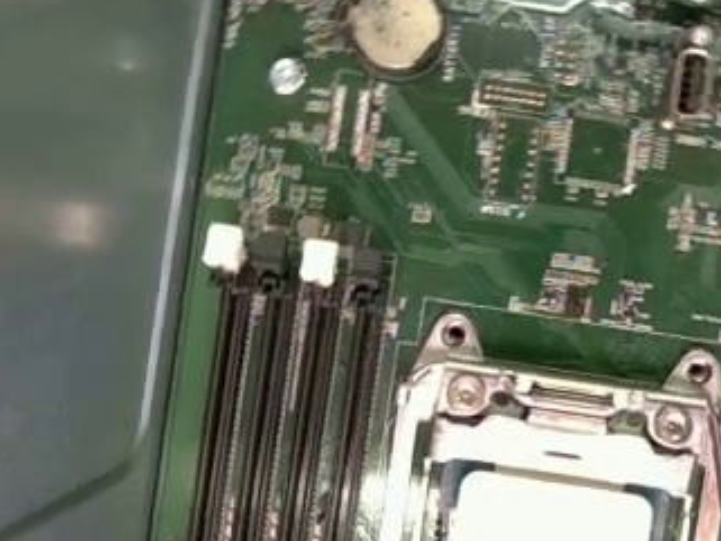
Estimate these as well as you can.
**Question:** How far is the cpu cover at (558, 420) from me, looking through this camera, in cm? Leave out the unit.
**Answer:** 19

**Question:** Not the pixel distance, the real one: how far is the green motherboard at (569, 147) from the cpu cover at (558, 420), in cm? Leave out the unit.
**Answer:** 6

**Question:** Tell me the distance from the viewpoint to the surface at (183, 236). Give it in cm. Leave out the unit.
**Answer:** 21

**Question:** Compute the depth of the surface at (259, 528) in camera coordinates. Give it in cm. Leave out the unit.
**Answer:** 21

**Question:** Where along the depth axis is the green motherboard at (569, 147), counting from the camera, in cm? Leave out the unit.
**Answer:** 20

**Question:** If you measured straight from the surface at (259, 528) to the surface at (183, 236) with a ruler, what would you get, in cm? Leave out the unit.
**Answer:** 7

**Question:** Tell me how far into the scene the surface at (326, 54) sits, measured from the camera. Give it in cm. Leave out the unit.
**Answer:** 21

